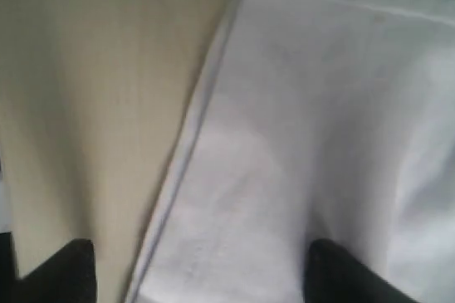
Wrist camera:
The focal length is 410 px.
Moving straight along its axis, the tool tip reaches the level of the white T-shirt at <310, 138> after 19 mm.
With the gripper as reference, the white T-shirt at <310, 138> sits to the right.
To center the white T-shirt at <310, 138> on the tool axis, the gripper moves 35 mm right and 33 mm up.
